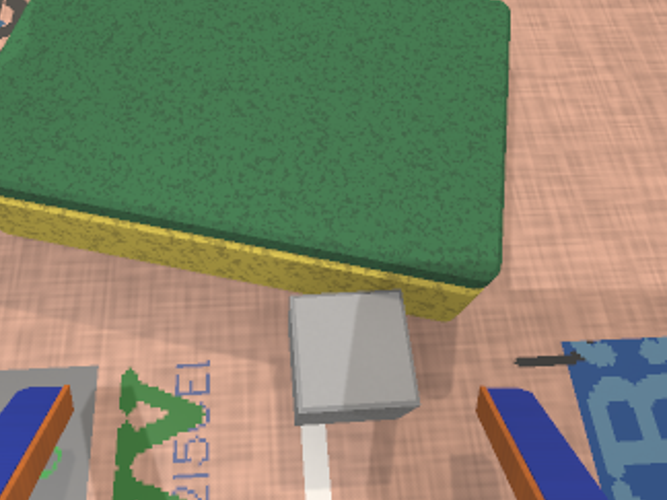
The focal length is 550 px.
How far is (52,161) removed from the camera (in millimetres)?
91

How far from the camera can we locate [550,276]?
0.121 meters

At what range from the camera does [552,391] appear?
111mm

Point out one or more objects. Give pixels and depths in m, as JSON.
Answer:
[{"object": "block", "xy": [350, 356], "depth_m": 0.090}, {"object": "sponge", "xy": [250, 124], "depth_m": 0.097}]

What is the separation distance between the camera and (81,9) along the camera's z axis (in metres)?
0.105

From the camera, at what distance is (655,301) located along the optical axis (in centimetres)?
12.1

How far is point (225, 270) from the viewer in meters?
0.107

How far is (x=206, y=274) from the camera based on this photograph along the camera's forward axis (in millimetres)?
113

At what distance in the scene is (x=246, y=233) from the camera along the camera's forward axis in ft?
0.294
